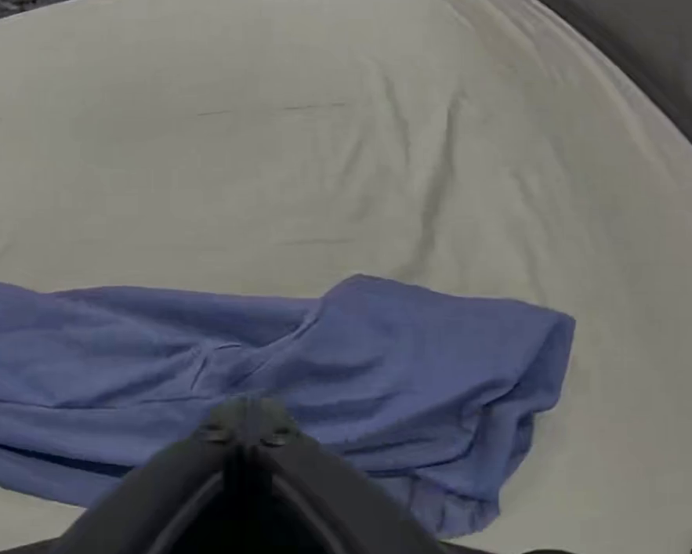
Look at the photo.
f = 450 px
<question>distance camera point (233,343)
Reply in plain English.</question>
<answer>That's 27.6 cm.</answer>
<question>what depth is point (233,383) at
Reply in plain English.</question>
<answer>Close to 25.7 cm.</answer>
<question>Any idea how far point (32,244) is from point (233,343)? Reply in plain English.</question>
<answer>Around 25.1 cm, point to point.</answer>
<question>Which of the two, point (618,59) or point (32,244), is further from the camera? Reply in plain English.</question>
<answer>I'd go with point (618,59).</answer>
